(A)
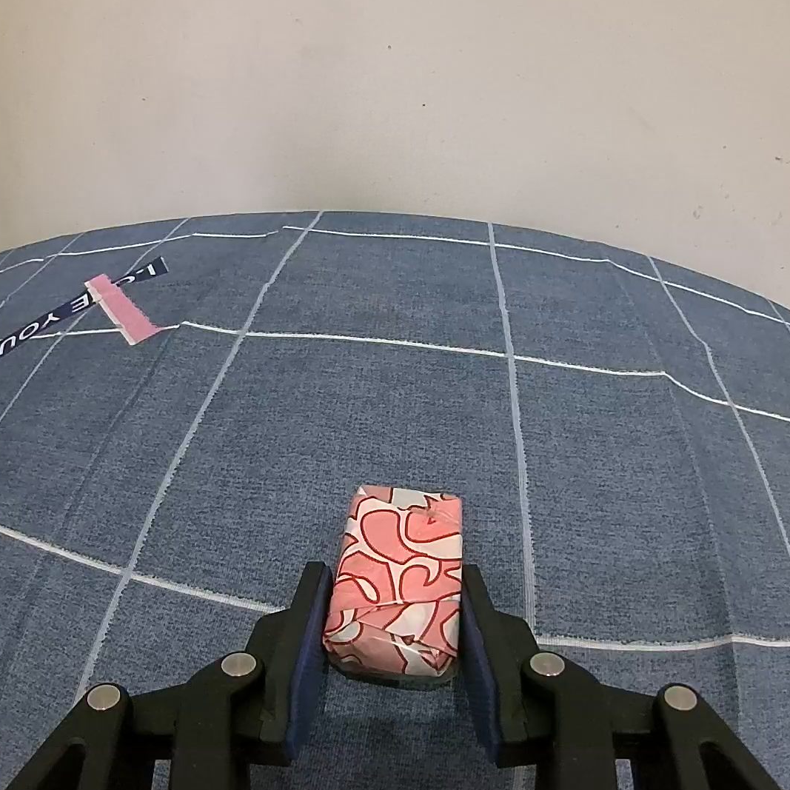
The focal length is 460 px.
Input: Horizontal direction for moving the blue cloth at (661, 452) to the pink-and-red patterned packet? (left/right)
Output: Left.
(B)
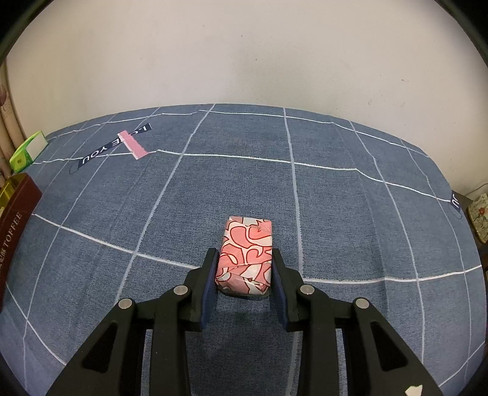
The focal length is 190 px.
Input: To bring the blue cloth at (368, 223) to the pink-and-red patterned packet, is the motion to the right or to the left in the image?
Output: Left.
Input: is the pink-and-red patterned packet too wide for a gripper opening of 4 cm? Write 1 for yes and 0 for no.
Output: 0
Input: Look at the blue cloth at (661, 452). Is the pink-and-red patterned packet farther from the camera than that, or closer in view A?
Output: Closer.
